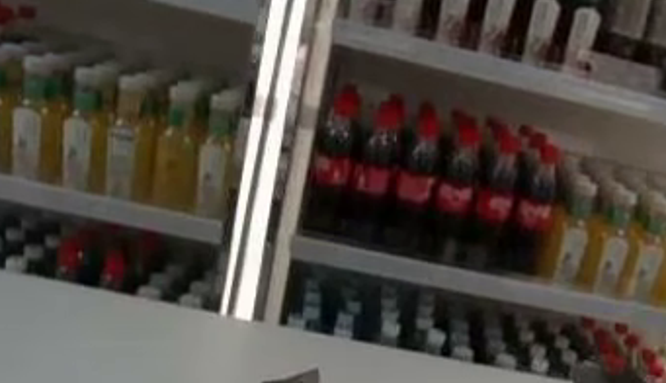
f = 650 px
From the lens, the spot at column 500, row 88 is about 138 cm away.
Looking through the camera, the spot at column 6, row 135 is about 113 cm away.
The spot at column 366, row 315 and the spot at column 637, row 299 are 50 cm apart.
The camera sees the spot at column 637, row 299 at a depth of 107 cm.
